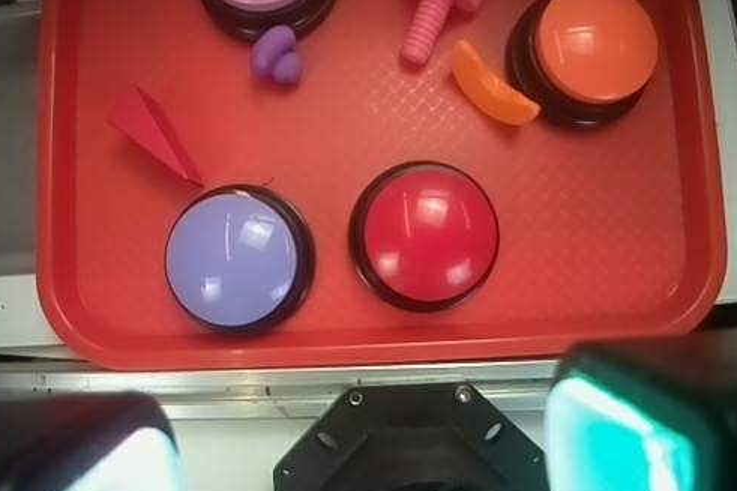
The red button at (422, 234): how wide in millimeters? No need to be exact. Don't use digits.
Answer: Eighty-three millimetres.
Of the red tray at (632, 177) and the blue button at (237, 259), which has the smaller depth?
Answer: The blue button.
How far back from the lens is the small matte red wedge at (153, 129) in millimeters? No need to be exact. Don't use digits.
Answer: Two hundred seventy-one millimetres.
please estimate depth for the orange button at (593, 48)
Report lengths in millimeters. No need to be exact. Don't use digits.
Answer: Two hundred seventy-seven millimetres.
